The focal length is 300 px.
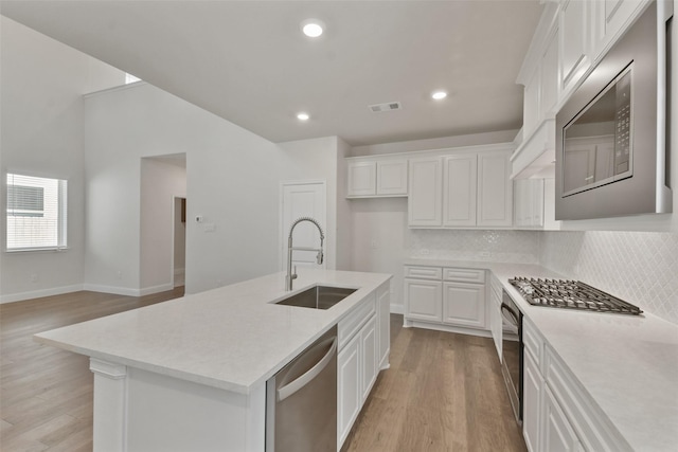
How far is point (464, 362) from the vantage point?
305 cm

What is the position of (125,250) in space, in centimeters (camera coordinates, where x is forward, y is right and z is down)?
(597, -427, 49)

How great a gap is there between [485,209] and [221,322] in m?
3.55

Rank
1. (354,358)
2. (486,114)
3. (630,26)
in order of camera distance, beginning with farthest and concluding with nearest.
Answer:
(486,114)
(354,358)
(630,26)

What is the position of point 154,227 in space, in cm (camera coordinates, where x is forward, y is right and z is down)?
(619, -383, 2)

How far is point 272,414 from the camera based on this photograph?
104cm

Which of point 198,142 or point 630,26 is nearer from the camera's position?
point 630,26

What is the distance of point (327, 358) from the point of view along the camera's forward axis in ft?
4.67

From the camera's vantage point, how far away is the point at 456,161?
13.3 ft

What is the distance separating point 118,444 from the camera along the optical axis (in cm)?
115

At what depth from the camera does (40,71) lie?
5.55 m

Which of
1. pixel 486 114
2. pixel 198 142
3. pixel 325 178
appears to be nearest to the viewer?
pixel 486 114

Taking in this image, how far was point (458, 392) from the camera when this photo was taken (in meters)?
2.49

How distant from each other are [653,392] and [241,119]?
4104 mm

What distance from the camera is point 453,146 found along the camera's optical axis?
4.52 metres

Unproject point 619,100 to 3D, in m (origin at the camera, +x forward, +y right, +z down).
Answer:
(0.96, 0.90, -0.41)

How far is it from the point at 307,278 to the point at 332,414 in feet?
4.18

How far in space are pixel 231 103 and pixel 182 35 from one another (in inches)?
46.7

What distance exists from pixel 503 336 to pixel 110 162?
24.3 feet

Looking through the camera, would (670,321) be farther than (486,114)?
No

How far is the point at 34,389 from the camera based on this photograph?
247 centimetres

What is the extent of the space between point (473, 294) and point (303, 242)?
2501 millimetres

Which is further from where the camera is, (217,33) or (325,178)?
(325,178)
